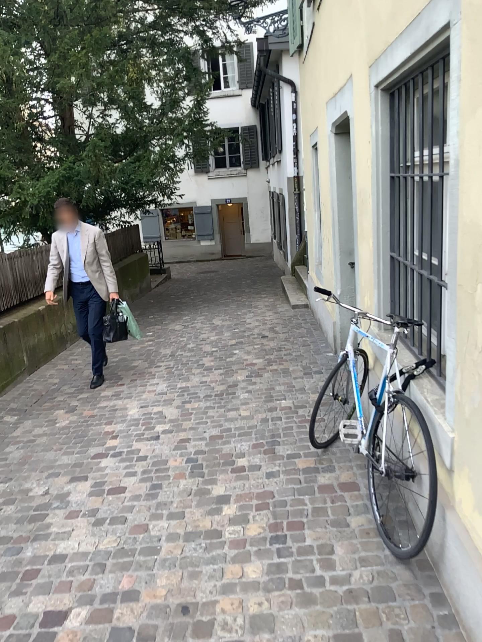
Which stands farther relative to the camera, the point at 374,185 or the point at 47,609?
the point at 374,185

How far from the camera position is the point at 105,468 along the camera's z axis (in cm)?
343

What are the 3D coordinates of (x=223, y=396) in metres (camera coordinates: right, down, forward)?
(-0.14, 0.70, 4.54)

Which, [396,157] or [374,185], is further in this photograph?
[374,185]

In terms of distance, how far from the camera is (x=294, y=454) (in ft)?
10.8

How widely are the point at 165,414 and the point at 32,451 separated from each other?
1.03 m

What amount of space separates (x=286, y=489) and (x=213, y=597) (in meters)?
0.85

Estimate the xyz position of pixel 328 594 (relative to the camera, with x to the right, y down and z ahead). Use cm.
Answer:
(35, 110, 208)

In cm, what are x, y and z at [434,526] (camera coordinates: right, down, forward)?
(83, 91, 226)

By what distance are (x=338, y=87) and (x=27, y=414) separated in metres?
3.71

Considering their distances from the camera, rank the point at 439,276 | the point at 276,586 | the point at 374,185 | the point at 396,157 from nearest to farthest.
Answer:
1. the point at 276,586
2. the point at 439,276
3. the point at 396,157
4. the point at 374,185

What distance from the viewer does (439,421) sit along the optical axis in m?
2.07

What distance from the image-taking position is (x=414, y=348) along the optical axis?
2.65m

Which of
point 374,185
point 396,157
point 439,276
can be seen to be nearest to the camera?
point 439,276

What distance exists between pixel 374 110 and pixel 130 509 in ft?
8.45

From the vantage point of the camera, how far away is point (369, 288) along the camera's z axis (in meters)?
3.35

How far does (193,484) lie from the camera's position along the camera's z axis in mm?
3092

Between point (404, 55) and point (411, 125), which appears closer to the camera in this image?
point (404, 55)

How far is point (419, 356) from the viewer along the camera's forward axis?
2602 millimetres

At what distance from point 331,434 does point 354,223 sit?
143 centimetres

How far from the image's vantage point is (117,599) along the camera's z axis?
7.25ft

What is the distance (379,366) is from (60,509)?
6.75 ft

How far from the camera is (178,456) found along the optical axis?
348cm
